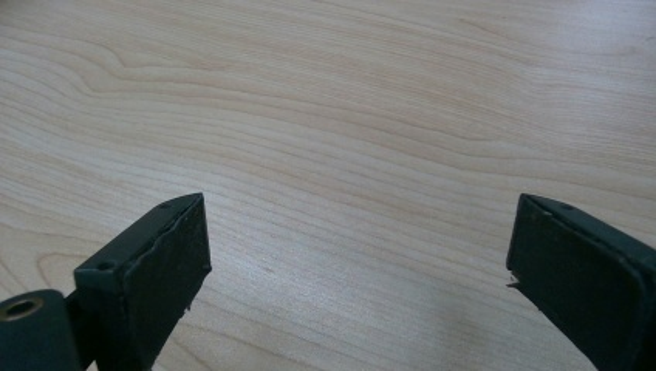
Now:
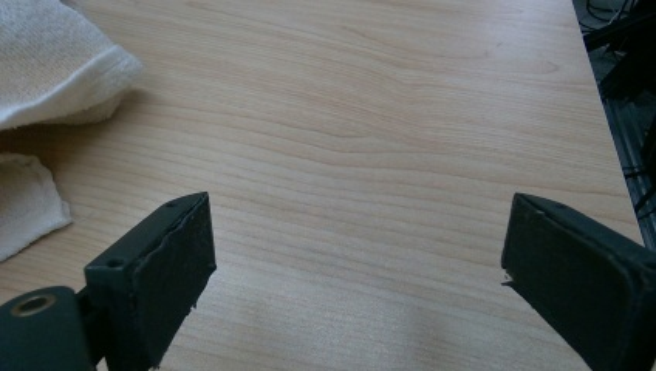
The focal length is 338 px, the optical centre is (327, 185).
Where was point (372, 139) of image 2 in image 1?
[503, 144]
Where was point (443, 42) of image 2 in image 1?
[577, 37]
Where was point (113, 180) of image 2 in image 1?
[241, 170]
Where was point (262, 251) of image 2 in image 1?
[393, 255]
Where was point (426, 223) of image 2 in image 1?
hidden
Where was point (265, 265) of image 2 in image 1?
[398, 270]
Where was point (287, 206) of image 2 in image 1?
[416, 210]
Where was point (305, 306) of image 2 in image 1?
[444, 319]
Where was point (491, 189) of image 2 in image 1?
[652, 209]
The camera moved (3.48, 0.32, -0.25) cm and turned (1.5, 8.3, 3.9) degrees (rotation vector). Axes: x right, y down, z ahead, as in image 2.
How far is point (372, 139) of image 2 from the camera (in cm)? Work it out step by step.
Match in image 1: (503, 144)
Lens distortion: small
Corrected for the turn = (503, 144) rotated by (-1.5, -8.3, -3.9) degrees = (442, 146)
Parallax in x = 442 - 372 = 70 px
Pixels from centre = 442 - 327 = 115 px
Depth = (focal length * move right - pixels from centre * move ahead) / parallax = (338 * 3.48 - 115 * (-0.25)) / 70 = (1176.24 - (-28.75)) / 70 = 1204.99 / 70 = 17.2 cm
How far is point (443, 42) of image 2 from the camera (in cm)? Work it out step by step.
Match in image 1: (577, 37)
Lens distortion: small
Corrected for the turn = (577, 37) rotated by (-1.5, -8.3, -3.9) degrees = (497, 46)
Parallax in x = 497 - 443 = 54 px
Pixels from centre = 497 - 327 = 170 px
Depth = (focal length * move right - pixels from centre * move ahead) / parallax = (338 * 3.48 - 170 * (-0.25)) / 54 = (1176.24 - (-42.5)) / 54 = 1218.74 / 54 = 22.6 cm
